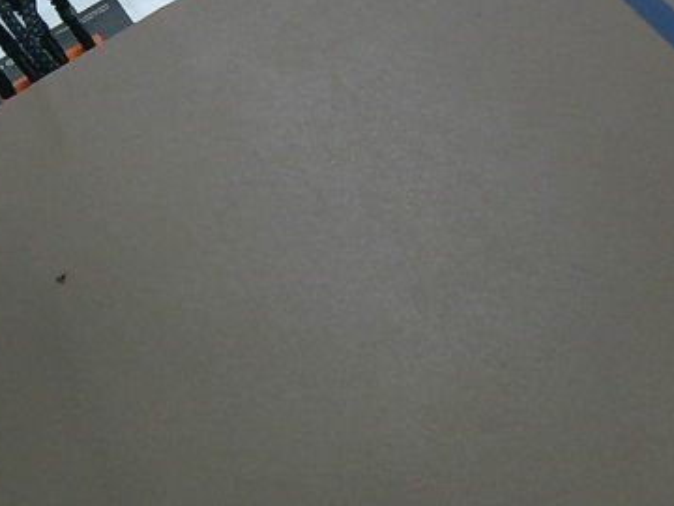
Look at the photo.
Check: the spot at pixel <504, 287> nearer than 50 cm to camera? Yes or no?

yes

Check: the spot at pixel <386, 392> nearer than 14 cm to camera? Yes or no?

no

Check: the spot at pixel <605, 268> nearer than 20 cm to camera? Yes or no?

no

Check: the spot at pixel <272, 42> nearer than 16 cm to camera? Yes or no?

no

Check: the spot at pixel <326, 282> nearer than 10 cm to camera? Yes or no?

no

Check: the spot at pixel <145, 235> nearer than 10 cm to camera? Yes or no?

no

